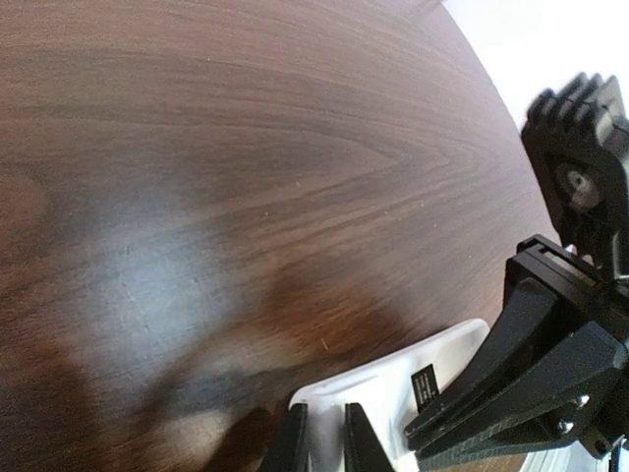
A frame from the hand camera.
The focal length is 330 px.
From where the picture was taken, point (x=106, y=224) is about 88 mm away.
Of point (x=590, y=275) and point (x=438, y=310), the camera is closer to point (x=590, y=275).
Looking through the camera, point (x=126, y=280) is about 87 mm away.
